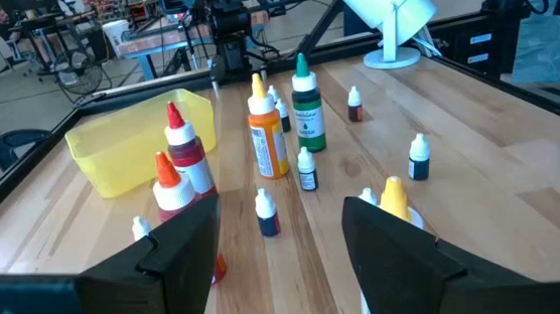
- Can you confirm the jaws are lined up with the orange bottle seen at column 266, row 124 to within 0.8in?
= No.
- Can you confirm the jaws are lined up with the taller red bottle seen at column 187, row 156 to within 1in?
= No.
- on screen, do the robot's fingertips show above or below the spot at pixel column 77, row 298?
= Above.
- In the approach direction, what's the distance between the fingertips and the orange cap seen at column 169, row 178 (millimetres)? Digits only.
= 116
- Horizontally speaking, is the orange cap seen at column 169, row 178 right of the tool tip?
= No.
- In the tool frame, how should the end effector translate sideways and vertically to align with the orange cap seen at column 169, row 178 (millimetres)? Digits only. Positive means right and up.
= [-73, -38]
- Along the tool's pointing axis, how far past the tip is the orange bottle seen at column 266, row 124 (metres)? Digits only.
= 0.243
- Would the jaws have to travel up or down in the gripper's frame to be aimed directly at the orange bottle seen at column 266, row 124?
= down
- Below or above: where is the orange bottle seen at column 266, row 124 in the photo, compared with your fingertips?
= Above.
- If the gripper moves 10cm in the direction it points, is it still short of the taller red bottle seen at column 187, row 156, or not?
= Yes.
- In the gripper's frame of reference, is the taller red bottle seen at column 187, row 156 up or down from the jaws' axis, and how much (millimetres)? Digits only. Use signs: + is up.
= -50
